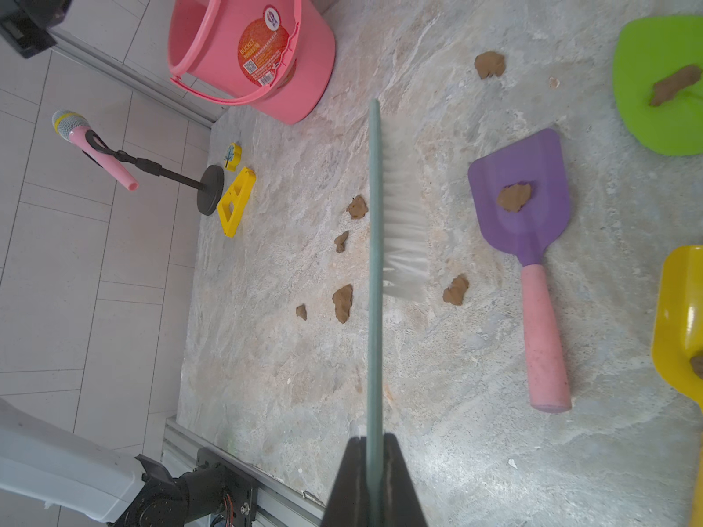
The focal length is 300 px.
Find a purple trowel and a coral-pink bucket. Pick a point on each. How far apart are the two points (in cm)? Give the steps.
Purple trowel: at (519, 233), depth ≈ 25.5 cm
Coral-pink bucket: at (244, 45), depth ≈ 37.6 cm
Difference across the image ≈ 37.6 cm
Depth difference = 37.6 − 25.5 = 12.1 cm
Straight-line distance = √(difference across the image² + depth difference²) = √(37.6² + 12.1²) = 39.5 cm
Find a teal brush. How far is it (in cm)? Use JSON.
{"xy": [399, 231], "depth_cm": 12.3}
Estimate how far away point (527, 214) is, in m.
0.251
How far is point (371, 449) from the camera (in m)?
0.082
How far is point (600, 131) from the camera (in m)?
0.235
